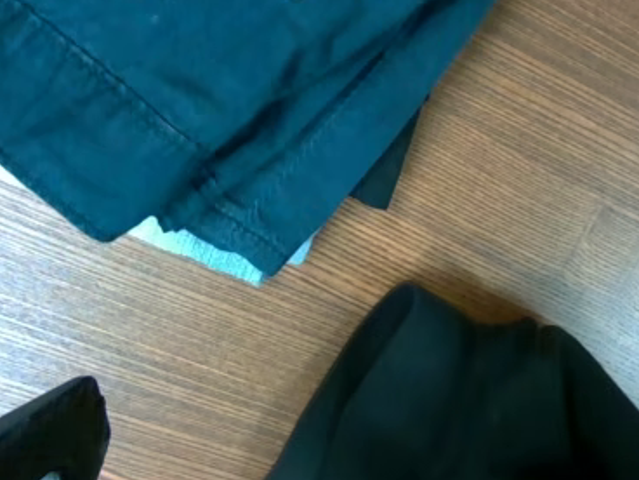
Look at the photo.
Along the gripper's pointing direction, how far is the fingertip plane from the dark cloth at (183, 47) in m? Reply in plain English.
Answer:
Around 0.094 meters forward.
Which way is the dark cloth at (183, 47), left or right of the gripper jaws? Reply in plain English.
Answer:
The dark cloth at (183, 47)? left.
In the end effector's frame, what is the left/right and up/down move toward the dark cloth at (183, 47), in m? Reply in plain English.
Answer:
Move 0.057 meters left and 0.042 meters up.
